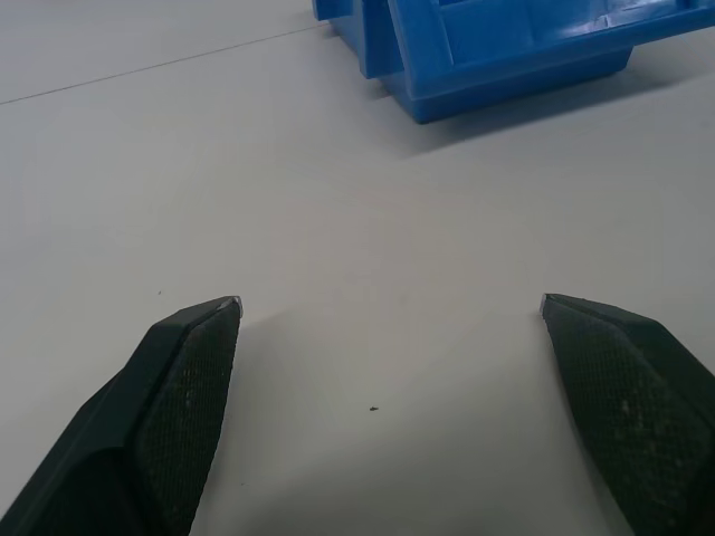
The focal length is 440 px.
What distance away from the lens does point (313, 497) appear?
0.086 metres

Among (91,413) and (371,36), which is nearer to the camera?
(91,413)

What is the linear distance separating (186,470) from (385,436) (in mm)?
41

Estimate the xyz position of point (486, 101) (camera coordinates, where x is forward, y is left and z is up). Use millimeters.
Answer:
(172, -51, 67)

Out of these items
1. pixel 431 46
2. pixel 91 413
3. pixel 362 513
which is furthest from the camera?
pixel 431 46

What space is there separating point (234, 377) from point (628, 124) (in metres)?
0.163

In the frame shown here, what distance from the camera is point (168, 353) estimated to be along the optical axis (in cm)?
6.9

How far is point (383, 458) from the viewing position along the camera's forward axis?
91 millimetres

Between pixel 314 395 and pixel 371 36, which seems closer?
pixel 314 395

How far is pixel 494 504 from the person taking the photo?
8.3 centimetres

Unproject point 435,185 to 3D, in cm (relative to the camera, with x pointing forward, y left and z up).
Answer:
(14.9, -2.6, 2.8)

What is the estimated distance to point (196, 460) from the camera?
7.4 cm

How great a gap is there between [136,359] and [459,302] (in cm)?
7.7

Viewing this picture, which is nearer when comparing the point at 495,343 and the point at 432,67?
the point at 495,343

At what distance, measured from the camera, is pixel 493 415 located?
0.310 feet

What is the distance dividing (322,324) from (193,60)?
8.04 inches

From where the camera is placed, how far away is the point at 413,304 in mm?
116

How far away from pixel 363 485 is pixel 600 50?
0.510ft

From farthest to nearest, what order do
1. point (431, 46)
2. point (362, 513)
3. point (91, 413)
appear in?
point (431, 46), point (362, 513), point (91, 413)

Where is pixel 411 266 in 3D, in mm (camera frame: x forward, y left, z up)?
(124, -15, 1)

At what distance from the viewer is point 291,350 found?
0.360ft

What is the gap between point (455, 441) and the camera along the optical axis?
0.301 feet

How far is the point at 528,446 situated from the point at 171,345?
7.2 centimetres
